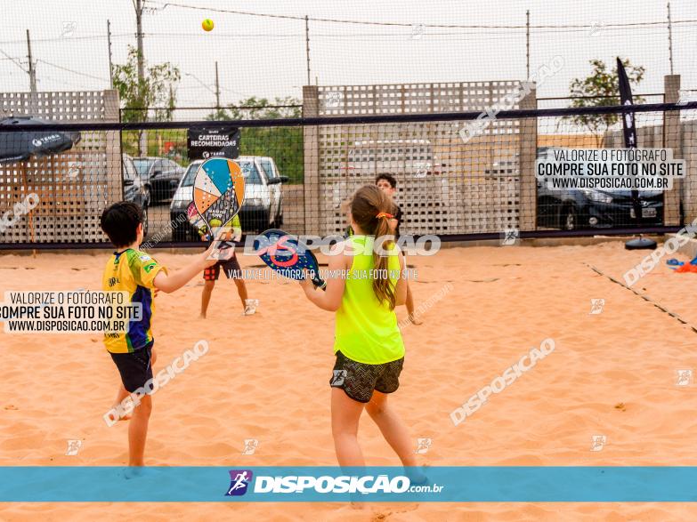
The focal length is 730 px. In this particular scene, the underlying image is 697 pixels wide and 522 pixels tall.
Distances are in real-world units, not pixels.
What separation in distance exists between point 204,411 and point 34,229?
8849 millimetres

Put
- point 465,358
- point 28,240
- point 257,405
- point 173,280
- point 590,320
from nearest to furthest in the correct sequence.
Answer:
point 173,280 < point 257,405 < point 465,358 < point 590,320 < point 28,240

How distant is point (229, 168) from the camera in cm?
370

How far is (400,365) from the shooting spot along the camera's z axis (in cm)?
322

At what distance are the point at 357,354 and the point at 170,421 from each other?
1.93m

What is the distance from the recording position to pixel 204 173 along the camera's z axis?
144 inches

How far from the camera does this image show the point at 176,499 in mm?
3430

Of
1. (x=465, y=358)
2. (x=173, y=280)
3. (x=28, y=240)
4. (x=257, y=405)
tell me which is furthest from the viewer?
(x=28, y=240)

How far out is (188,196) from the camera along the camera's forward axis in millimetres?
12027

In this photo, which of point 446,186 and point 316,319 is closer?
point 316,319

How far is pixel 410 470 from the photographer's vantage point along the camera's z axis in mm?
3372

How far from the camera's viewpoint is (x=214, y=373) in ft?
18.4

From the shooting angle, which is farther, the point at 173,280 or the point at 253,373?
the point at 253,373

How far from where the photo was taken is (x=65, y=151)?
12187 millimetres

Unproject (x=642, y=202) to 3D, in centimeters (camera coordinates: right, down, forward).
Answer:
(507, -101, 1268)

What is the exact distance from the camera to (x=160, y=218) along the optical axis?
13238mm

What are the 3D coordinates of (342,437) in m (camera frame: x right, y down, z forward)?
(-0.03, 0.77, 3.16)

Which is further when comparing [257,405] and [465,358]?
[465,358]

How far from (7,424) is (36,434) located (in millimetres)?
305

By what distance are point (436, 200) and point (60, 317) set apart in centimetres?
705

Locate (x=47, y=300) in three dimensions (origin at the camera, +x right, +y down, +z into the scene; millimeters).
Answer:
(-3459, 450, 8307)

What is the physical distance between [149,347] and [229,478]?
79cm

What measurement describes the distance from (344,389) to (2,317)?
18.4ft
